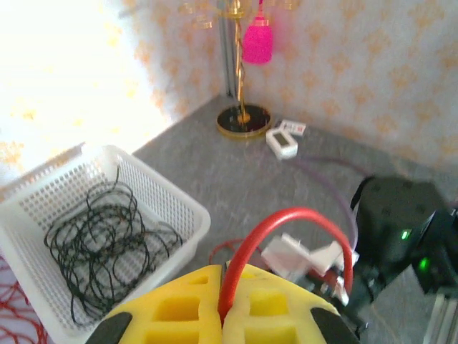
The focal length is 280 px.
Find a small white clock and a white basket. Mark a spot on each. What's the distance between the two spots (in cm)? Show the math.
Small white clock: pixel (280, 141), depth ≈ 70.1 cm
White basket: pixel (32, 201), depth ≈ 54.9 cm
Offset across the image ≈ 53.4 cm
Depth offset = 70.1 − 54.9 = 15.2 cm
Total distance = √(offset across the image² + depth offset²) = √(53.4² + 15.2²) = 55.5 cm
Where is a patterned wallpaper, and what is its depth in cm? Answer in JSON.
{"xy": [96, 71], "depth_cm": 60.4}
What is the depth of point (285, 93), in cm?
84.0
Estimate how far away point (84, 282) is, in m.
0.497
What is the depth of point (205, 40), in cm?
80.0
